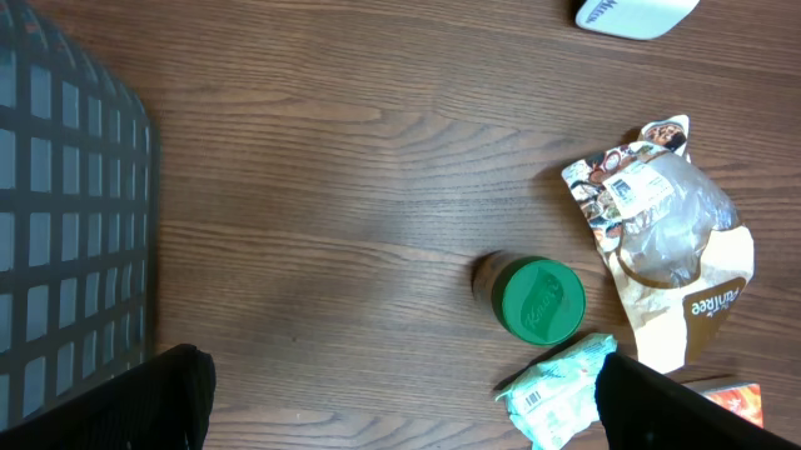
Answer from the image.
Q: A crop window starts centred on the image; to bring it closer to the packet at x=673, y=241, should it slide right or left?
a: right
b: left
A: a
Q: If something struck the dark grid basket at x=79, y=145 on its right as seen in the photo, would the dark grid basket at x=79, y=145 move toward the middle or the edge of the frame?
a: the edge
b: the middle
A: a
